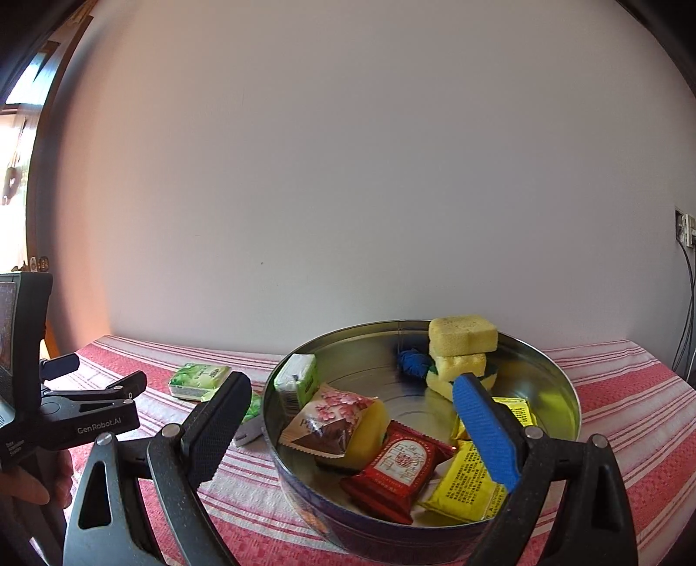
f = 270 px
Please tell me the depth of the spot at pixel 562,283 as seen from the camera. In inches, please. About 12.0in
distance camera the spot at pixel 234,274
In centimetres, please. About 34.0cm
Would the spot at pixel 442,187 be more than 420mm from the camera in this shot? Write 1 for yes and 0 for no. 0
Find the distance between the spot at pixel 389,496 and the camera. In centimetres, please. About 12.5cm
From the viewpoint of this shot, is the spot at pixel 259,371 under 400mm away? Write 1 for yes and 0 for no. 1
